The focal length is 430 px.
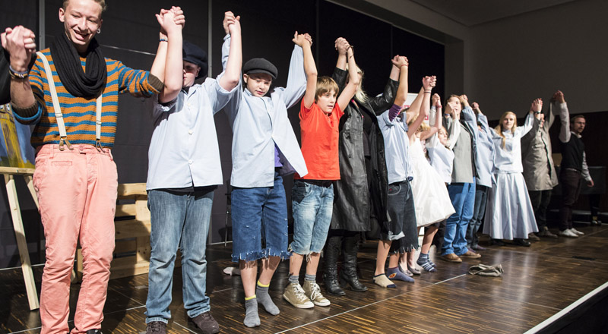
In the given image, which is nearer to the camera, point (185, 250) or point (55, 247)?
point (55, 247)

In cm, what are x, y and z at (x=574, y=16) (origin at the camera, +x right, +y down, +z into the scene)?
(535, -299, 860)

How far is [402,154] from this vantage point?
3.15 metres

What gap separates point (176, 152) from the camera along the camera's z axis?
199 centimetres

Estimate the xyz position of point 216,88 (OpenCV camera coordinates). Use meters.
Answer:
(-0.43, -0.39, 2.17)

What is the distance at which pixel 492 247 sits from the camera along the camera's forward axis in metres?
5.01

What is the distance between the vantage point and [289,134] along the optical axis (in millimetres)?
2451

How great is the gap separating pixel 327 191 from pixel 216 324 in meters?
0.99

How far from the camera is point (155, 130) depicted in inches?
81.4

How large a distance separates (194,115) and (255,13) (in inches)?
164

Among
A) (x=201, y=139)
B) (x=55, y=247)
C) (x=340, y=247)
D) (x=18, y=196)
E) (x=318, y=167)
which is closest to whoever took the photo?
(x=55, y=247)

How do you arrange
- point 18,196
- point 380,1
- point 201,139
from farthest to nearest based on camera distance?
point 380,1 > point 18,196 > point 201,139

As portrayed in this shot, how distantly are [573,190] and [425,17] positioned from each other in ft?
14.4

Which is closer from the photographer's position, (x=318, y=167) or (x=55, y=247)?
(x=55, y=247)

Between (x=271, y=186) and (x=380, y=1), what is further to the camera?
(x=380, y=1)

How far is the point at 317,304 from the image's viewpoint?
8.59 ft

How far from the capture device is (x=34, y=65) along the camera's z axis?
1634 mm

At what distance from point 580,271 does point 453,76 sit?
7070 millimetres

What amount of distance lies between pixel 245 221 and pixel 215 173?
326mm

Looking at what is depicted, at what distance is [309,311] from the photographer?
2506mm

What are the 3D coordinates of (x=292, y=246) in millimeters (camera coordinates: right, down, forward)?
(-71, 482, 2635)

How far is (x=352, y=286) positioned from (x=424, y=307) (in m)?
0.53

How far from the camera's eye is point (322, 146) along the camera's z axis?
2619 millimetres
